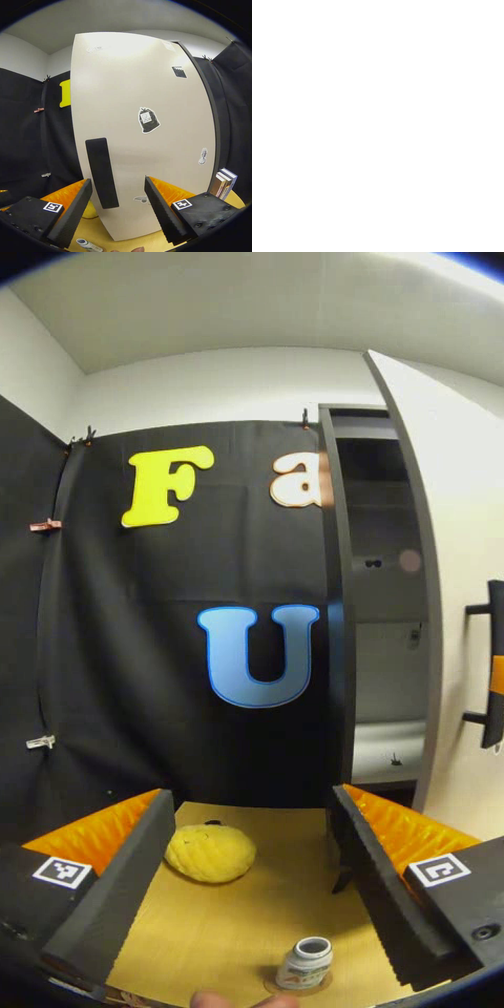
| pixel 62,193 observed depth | 85 mm |
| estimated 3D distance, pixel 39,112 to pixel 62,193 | 899 mm |
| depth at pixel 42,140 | 672 mm |
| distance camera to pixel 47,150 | 668 mm |
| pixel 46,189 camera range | 612 mm |
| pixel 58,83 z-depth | 763 mm |
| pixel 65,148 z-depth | 692 mm |
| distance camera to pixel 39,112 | 700 mm |
